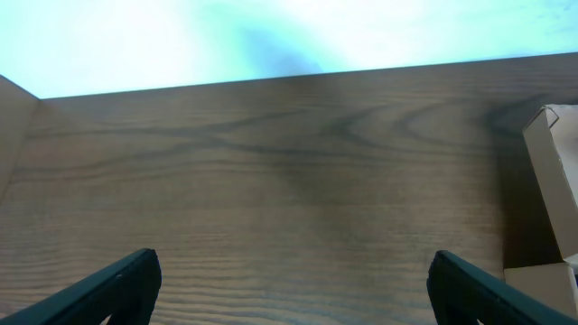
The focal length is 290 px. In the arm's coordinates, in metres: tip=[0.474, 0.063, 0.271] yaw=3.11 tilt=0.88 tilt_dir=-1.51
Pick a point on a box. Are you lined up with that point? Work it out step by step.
Box: pixel (552, 171)
Spot straight below the gripper: (316, 285)
Offset right in the picture ≈ 0.218 m
Offset up in the picture ≈ 0.092 m
Picture right, in the arm's axes = (cos(yaw), sin(yaw)) = (cos(3.11), sin(3.11)) = (-1.000, 0.032)
Picture up, in the arm's axes = (-sin(yaw), cos(yaw)) = (-0.032, -1.000)
Move = offset right × picture right + offset up × picture up = 0.218 × (-1.000, 0.032) + 0.092 × (-0.032, -1.000) = (-0.221, -0.085) m
New position = tip + move = (0.474, 0.063) + (-0.221, -0.085) = (0.253, -0.022) m
Distance to move = √((-0.221)² + (-0.085)²) = 0.237 m
Lined up (within 0.02 m)? 0.237 ≥ 0.02, so no
